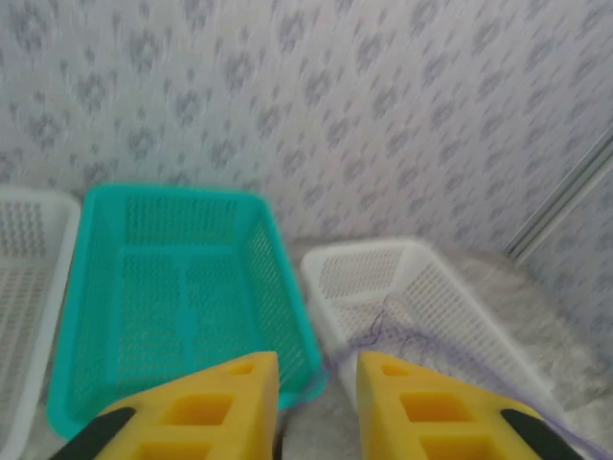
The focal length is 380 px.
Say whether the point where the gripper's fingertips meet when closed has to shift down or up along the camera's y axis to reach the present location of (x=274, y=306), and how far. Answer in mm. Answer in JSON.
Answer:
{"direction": "down", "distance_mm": 69}

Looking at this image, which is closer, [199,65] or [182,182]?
[199,65]

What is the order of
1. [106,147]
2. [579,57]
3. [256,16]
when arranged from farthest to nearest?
[579,57]
[106,147]
[256,16]

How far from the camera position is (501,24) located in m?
0.549

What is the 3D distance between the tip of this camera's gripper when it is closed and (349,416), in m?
0.464

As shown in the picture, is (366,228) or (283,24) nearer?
(283,24)

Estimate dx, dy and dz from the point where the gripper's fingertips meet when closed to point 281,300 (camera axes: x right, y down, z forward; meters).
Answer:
(-0.042, 0.059, 0.414)

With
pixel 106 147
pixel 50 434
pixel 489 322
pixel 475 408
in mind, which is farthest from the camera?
pixel 489 322

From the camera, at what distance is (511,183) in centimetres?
80.5

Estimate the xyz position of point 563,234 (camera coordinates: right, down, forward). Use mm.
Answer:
(593, 9, 874)

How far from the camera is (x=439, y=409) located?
2.84 inches

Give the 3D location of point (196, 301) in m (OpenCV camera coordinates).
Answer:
(-0.170, 0.105, 0.557)

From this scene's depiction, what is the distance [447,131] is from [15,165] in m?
0.671

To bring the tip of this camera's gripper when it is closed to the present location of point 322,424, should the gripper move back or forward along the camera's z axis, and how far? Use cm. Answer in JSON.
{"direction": "forward", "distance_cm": 39.0}

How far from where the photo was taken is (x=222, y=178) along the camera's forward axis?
611 mm

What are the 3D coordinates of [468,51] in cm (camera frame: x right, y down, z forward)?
(23.9, -27.2, 56.5)

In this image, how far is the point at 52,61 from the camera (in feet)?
1.440

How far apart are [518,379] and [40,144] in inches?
28.93

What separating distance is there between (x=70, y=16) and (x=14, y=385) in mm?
411

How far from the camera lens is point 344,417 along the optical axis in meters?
0.499

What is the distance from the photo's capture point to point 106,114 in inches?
19.49

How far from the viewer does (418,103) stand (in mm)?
607

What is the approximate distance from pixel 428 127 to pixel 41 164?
1.965ft

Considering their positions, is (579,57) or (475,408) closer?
(475,408)

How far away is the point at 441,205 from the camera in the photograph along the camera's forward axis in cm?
79.6

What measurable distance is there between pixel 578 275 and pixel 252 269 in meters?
0.739

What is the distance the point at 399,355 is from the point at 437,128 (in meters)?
0.387
